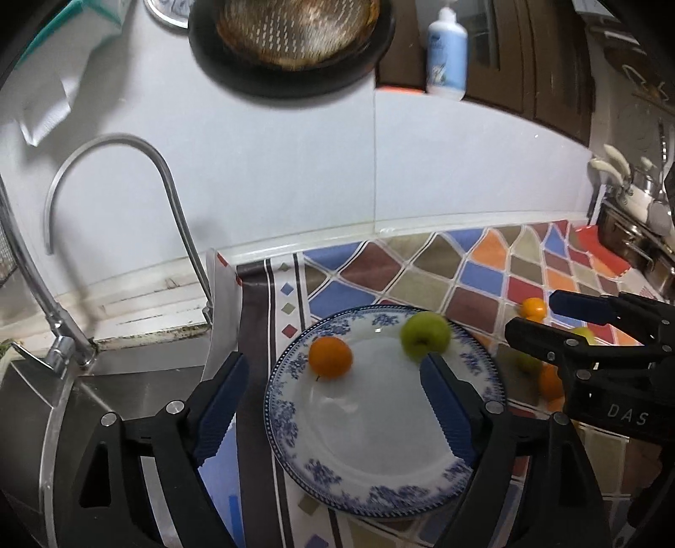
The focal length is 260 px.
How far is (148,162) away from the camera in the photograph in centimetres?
22.6

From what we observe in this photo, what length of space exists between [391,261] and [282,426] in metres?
0.260

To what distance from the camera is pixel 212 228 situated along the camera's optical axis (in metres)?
0.305

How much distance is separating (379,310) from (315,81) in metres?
0.264

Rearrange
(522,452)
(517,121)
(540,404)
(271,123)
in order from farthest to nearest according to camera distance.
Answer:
(517,121) > (271,123) > (540,404) > (522,452)

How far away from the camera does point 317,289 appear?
1.120 feet

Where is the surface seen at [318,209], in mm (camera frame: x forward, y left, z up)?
(328, 21, 101)

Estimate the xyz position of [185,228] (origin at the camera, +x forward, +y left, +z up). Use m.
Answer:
(0.206, 0.137, 0.053)

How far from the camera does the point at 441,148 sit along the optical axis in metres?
0.306

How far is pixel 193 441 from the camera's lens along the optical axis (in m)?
0.061

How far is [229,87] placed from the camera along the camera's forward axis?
0.663 ft

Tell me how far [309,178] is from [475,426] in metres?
0.304

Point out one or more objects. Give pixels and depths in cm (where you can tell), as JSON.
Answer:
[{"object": "bottle", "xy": [446, 55]}, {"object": "green apple", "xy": [424, 336], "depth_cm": 21.7}, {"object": "sink", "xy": [127, 388], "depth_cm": 23.7}, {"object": "curved tap", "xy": [169, 186], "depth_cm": 17.6}, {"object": "blue-and-white plate", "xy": [380, 472], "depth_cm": 15.8}, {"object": "dark pan", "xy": [291, 42]}]

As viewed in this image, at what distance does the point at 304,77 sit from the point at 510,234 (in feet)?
1.358

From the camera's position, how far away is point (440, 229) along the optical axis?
366mm

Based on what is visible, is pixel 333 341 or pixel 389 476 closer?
pixel 389 476

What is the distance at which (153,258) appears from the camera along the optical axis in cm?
30.3

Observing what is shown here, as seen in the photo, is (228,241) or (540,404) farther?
(228,241)
